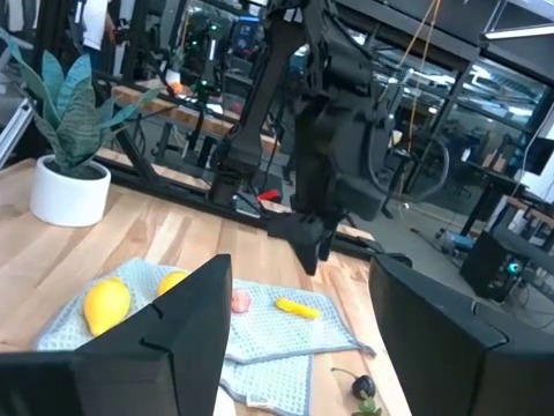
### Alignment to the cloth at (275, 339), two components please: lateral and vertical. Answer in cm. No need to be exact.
left by 1, then down by 26

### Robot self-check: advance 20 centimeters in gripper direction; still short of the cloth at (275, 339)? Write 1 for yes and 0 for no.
1

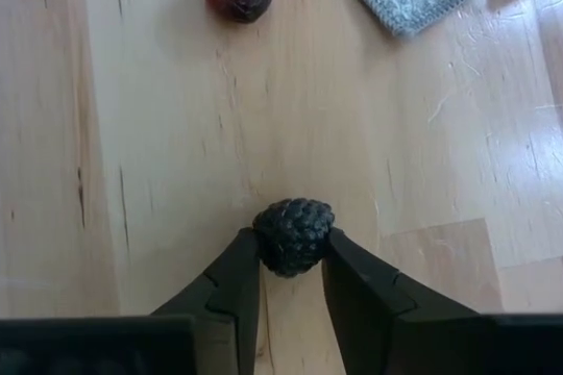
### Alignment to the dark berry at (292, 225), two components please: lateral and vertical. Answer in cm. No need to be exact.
left by 0, then up by 1

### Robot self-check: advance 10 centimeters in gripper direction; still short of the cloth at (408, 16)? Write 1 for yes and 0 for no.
0

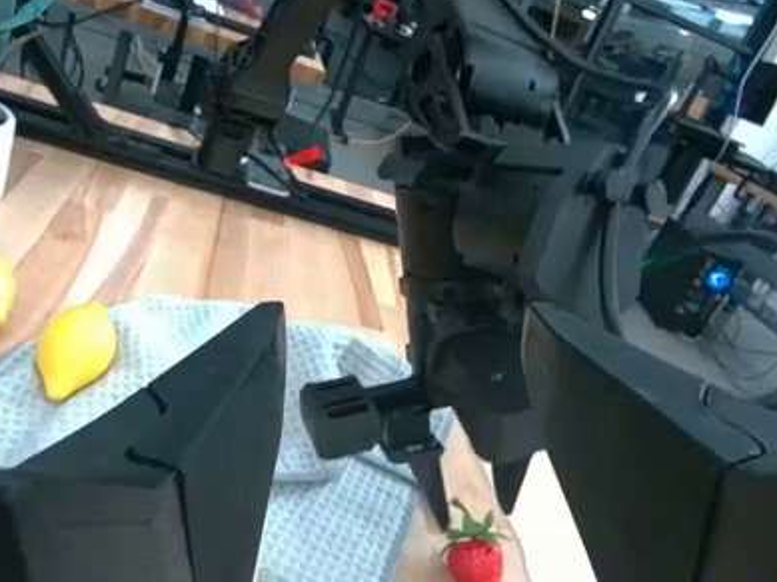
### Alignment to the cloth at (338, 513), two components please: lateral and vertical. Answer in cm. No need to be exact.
left by 2, then down by 24

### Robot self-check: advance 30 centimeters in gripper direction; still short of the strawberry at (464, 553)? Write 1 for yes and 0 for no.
0

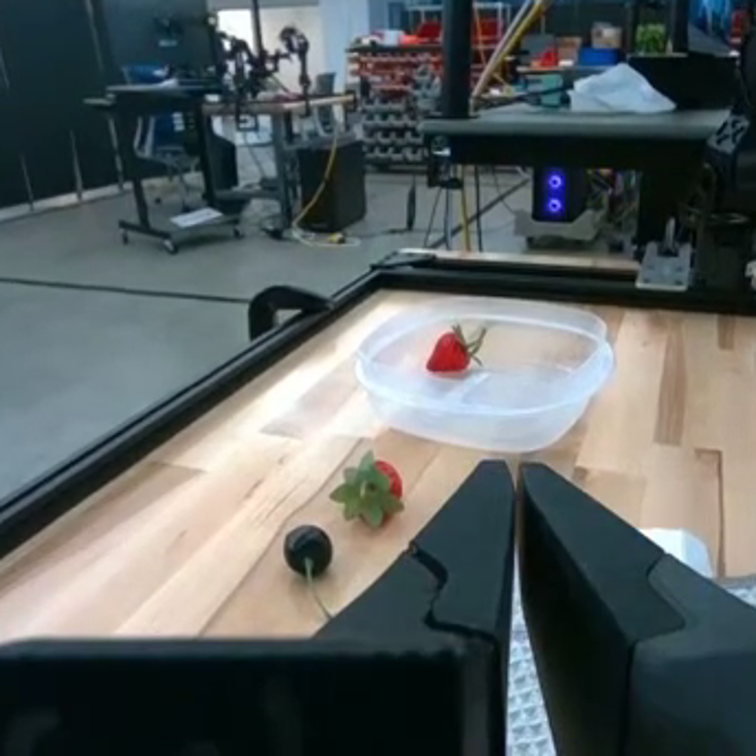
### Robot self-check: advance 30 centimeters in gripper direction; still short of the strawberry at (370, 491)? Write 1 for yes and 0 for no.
0

